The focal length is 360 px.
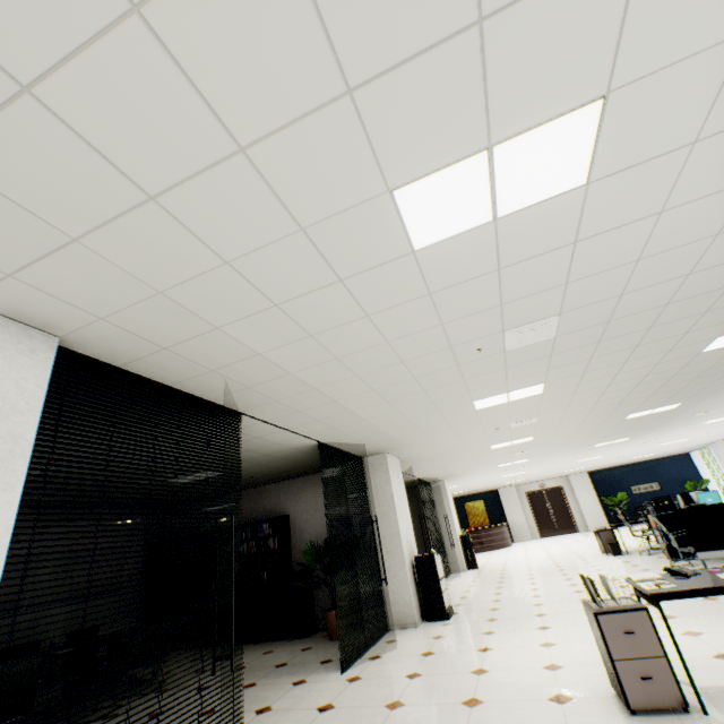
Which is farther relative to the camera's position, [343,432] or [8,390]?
[343,432]

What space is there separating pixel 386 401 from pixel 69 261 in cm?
347

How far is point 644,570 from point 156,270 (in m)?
10.2

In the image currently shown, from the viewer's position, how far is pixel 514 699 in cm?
321

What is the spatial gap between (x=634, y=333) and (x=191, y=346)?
443 cm

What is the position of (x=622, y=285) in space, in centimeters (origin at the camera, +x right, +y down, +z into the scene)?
(216, -63, 300)

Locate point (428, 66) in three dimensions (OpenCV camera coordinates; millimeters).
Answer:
(249, -1112, 1361)

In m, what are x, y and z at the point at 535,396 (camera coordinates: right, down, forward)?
(2.65, 0.53, 5.53)

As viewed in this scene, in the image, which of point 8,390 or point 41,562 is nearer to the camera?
point 8,390

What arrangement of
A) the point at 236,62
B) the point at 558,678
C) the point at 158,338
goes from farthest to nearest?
1. the point at 558,678
2. the point at 158,338
3. the point at 236,62

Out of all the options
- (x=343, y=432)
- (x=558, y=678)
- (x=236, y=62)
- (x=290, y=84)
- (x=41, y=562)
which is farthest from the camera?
(x=41, y=562)

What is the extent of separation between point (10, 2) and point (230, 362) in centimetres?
234

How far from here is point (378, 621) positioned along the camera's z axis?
20.1ft

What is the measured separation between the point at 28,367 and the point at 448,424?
547 cm

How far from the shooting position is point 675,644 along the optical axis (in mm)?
2727

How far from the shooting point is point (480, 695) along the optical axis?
3.40 m

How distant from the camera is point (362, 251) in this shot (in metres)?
2.18

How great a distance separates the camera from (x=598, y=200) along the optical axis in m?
2.11

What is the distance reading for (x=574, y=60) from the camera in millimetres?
1422

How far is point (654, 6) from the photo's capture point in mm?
1303

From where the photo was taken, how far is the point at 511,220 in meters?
2.14

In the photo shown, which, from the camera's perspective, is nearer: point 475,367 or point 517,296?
point 517,296

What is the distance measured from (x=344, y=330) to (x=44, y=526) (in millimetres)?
2313
